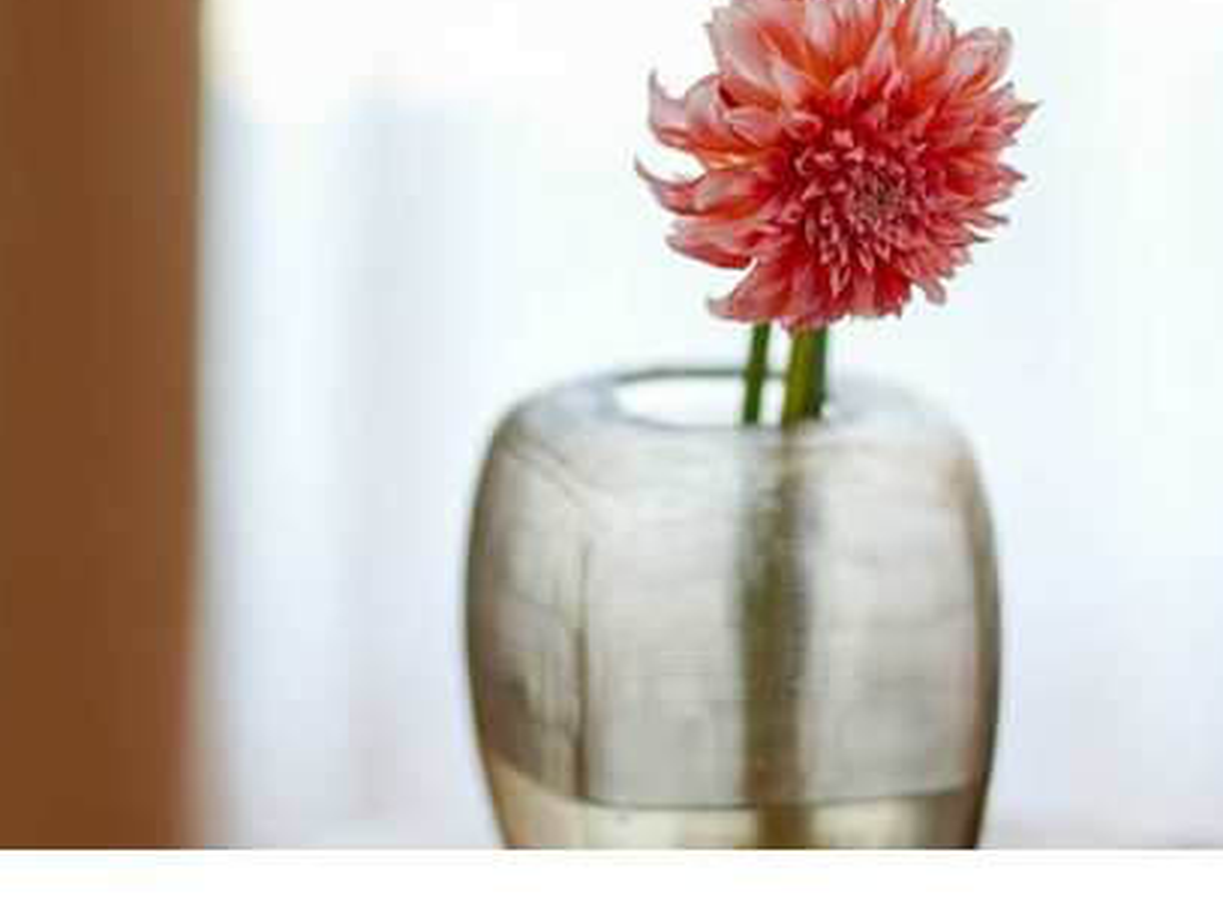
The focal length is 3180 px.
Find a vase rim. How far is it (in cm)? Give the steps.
Location: (728, 415)
Edges: (578, 385), (902, 397)
Span in pixels = sqrt((902 - 578)^2 + (397 - 385)^2) = 324 px
Actual span: about 9.7 cm
Distance from the camera = focal length * actual span / span in pixels = 3180 * 9.7 / 324 = 95.2 cm
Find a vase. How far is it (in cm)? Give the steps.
Location: (731, 623)
Edges: (467, 581), (996, 665)
Span in pixels = sqrt((996 - 467)^2 + (665 - 581)^2) = 536 px
Actual span: about 15.0 cm
Distance from the camera = focal length * actual span / span in pixels = 3180 * 15.0 / 536 = 89.0 cm
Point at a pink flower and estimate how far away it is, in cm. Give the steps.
Location: (839, 148)
Edges: (707, 262), (990, 31)
Span in pixels = sqrt((990 - 707)^2 + (262 - 31)^2) = 365 px
Actual span: about 8.7 cm
Distance from the camera = focal length * actual span / span in pixels = 3180 * 8.7 / 365 = 75.8 cm
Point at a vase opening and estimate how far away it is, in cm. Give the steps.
Location: (698, 397)
Edges: (608, 394), (839, 406)
Span in pixels = sqrt((839 - 608)^2 + (406 - 394)^2) = 231 px
Actual span: about 7.0 cm
Distance from the camera = focal length * actual span / span in pixels = 3180 * 7.0 / 231 = 96.4 cm
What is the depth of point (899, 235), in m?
0.76
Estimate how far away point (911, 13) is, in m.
0.76
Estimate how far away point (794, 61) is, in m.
0.76
